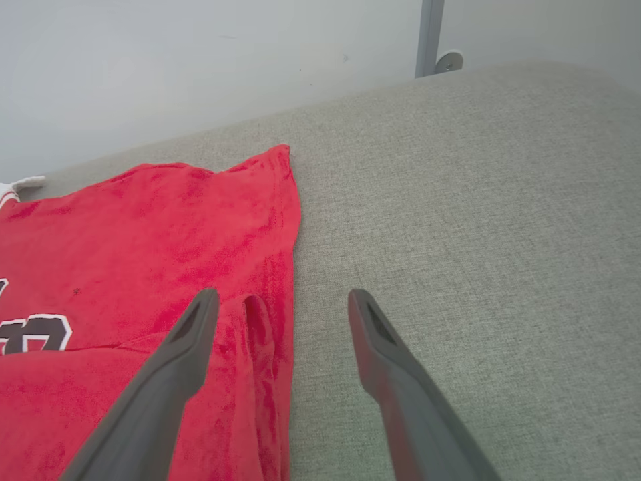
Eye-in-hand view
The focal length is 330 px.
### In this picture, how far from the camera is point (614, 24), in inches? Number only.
20.0

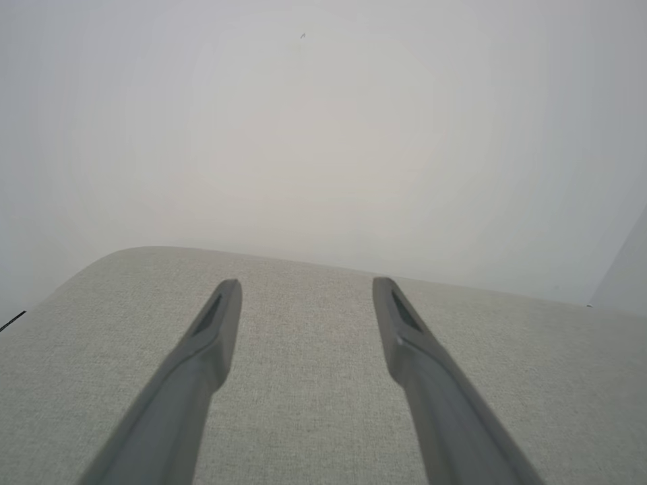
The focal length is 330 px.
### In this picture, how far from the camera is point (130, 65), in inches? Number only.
20.3

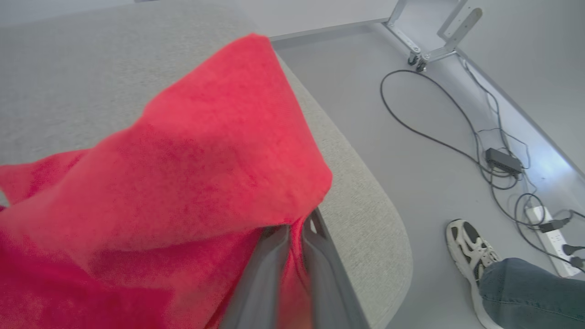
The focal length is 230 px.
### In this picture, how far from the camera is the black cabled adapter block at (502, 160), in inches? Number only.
26.4

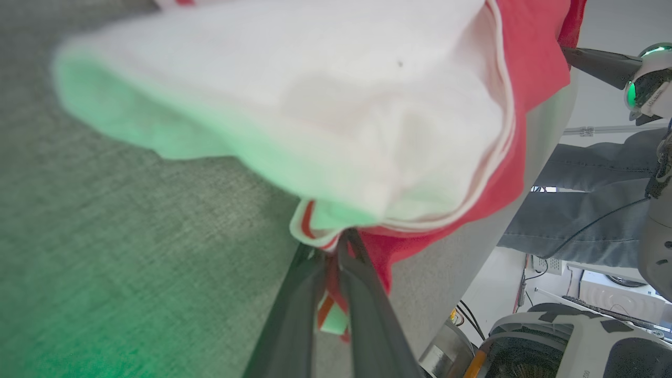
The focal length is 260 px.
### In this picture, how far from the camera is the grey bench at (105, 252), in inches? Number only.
2.8

